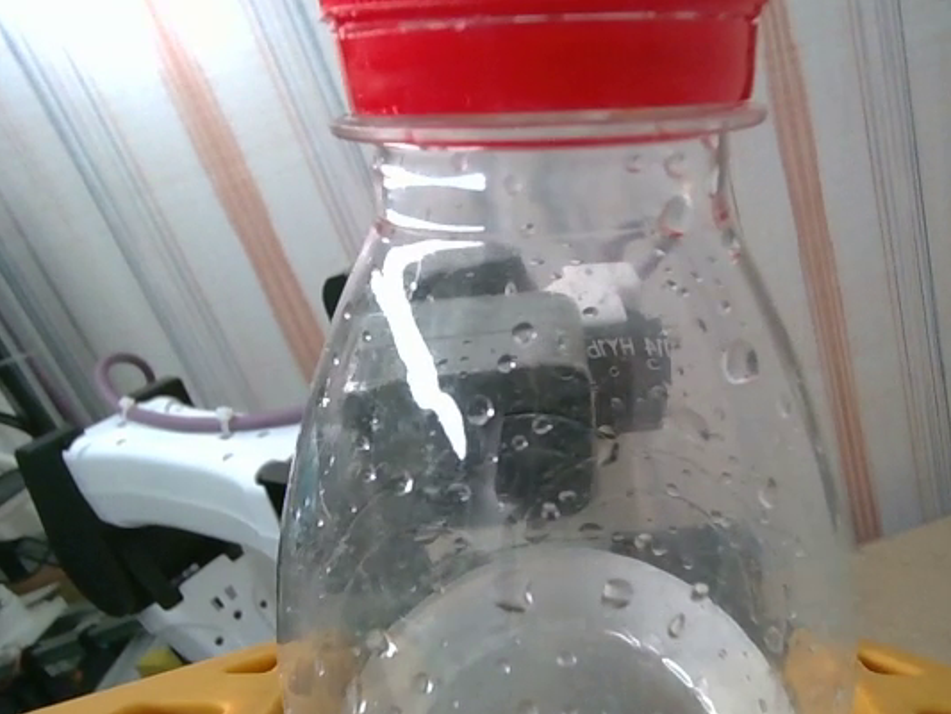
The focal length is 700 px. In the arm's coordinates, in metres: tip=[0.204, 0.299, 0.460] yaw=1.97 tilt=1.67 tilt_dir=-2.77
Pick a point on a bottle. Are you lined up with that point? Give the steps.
Bottle: pixel (570, 522)
Spot straight below the gripper: (570, 663)
Error right in the picture ~ 0.009 m
Error up in the picture ~ -0.018 m (measured in the arm's xy plane; from this camera angle, the point appears above the landing spot)
Picture right, in the arm's axes = (cos(yaw), sin(yaw)) = (cos(1.97), sin(1.97)) = (-0.389, 0.921)
Picture up, in the arm's axes = (-sin(yaw), cos(yaw)) = (-0.921, -0.389)
Move = error right * picture right + error up * picture up = 0.009 * (-0.389, 0.921) + (-0.018) * (-0.921, -0.389) = (0.013, 0.015) m
New position = tip + move = (0.204, 0.299) + (0.013, 0.015) = (0.217, 0.314) m
Distance to move = sqrt(0.013**2 + 0.015**2) = 0.01985 m
Lined up (within 0.02 m)? 0.01985 < 0.02, so yes
